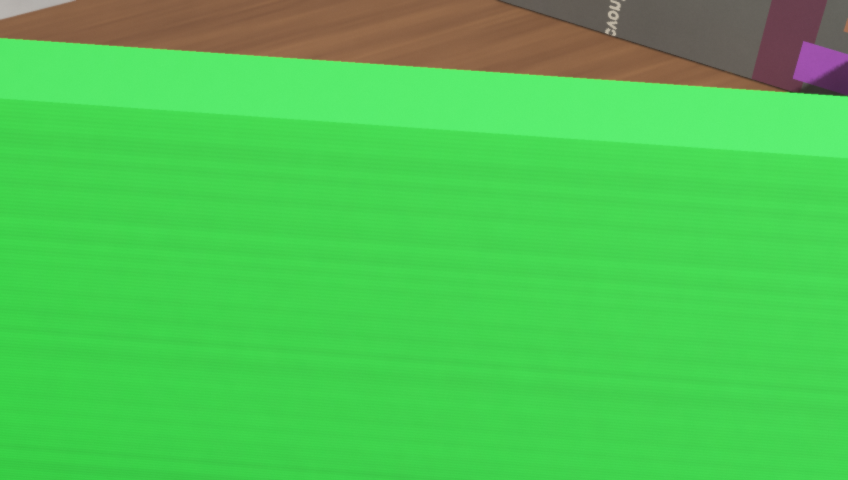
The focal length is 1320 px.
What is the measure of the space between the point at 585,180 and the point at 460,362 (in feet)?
0.10

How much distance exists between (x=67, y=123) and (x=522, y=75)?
0.05 meters

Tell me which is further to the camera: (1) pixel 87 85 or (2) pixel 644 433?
(2) pixel 644 433

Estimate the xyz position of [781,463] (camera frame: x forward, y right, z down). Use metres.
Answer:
(0.163, 0.044, 0.027)

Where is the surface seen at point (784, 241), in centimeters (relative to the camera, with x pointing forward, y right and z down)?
(13.6, 3.7, 0.0)

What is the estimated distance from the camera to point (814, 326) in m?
0.14

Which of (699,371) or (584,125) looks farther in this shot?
(699,371)

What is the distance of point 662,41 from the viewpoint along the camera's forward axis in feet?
1.10

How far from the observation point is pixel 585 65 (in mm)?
334

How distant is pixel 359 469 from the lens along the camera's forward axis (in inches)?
6.70

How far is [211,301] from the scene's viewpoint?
14.9cm

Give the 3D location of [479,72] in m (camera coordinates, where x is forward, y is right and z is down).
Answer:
(0.136, 0.006, -0.017)

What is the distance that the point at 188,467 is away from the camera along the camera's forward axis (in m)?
0.17

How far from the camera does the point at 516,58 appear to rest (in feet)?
1.10

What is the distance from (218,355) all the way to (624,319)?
0.05 metres

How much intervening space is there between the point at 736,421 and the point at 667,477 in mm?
14

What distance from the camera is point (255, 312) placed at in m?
0.15

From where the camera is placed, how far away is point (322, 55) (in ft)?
1.09

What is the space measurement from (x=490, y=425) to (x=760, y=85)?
195 millimetres
